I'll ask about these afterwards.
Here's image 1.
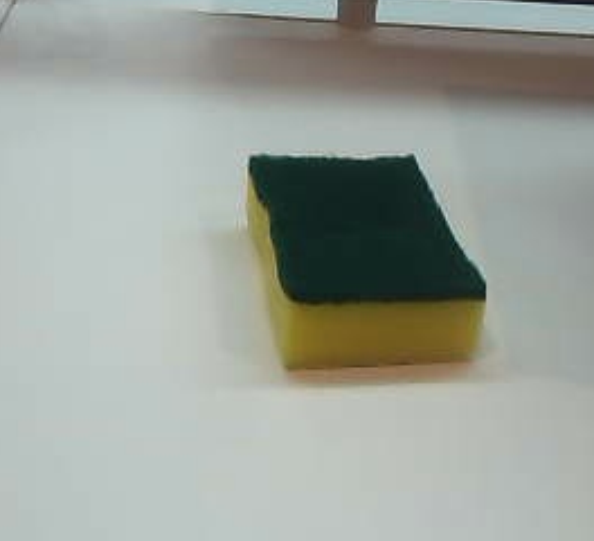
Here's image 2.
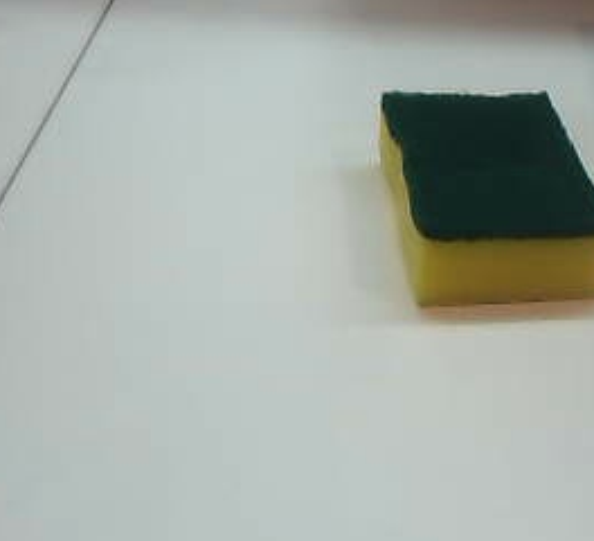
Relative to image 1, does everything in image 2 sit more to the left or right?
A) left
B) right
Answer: B
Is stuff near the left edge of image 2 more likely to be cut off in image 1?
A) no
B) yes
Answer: B
